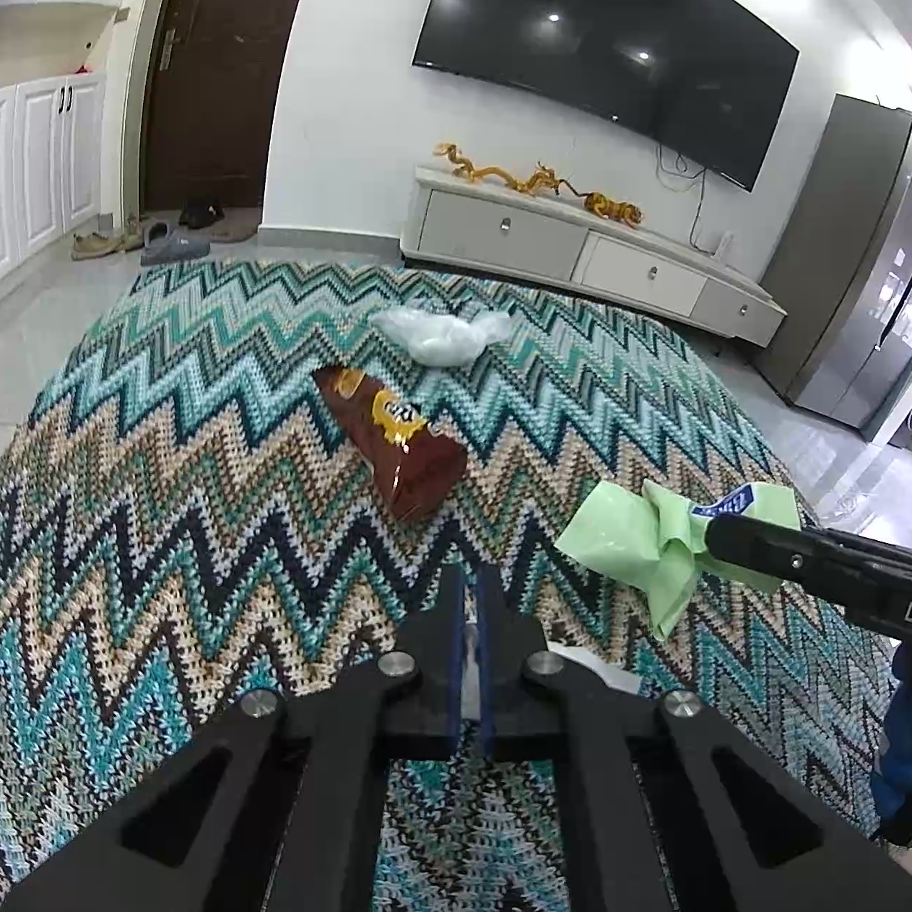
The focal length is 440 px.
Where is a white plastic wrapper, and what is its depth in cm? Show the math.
Pixel: (435, 339)
Endpoints: (440, 367), (443, 315)
Size in pixels = sqrt((443 - 440)**2 + (367 - 315)**2) = 52 px
Physical size ~ 3.4 cm
Distance from the camera = focal length * physical size / size in pixels = 440 * 3.4 / 52 = 28.8 cm
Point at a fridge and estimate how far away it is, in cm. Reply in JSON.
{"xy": [828, 362], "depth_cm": 156.6}
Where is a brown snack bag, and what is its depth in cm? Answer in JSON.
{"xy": [414, 463], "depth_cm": 18.8}
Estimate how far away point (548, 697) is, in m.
0.072
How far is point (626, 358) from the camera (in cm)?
38.0
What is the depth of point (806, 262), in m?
1.565
